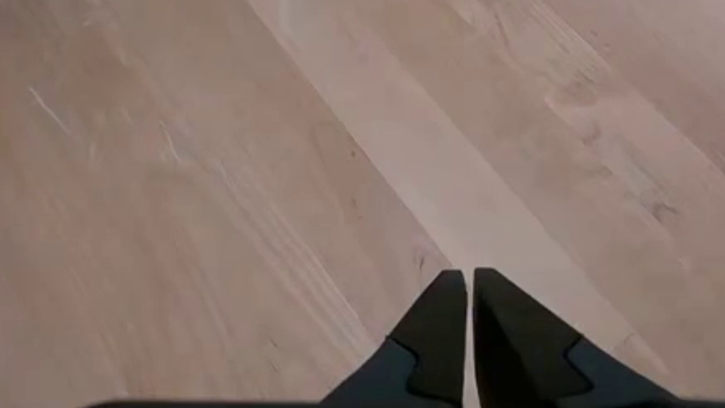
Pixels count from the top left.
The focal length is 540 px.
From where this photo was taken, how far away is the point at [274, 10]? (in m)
Approximately 0.311 m.

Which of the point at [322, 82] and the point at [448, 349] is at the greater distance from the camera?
The point at [322, 82] is deeper.

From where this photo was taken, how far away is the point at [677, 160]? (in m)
It's 0.259 m away.

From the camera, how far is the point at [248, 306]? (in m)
Approximately 0.243 m.

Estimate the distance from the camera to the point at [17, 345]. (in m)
Estimated at 0.242 m.

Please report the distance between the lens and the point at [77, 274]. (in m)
The camera is 0.254 m from the point at [77, 274].

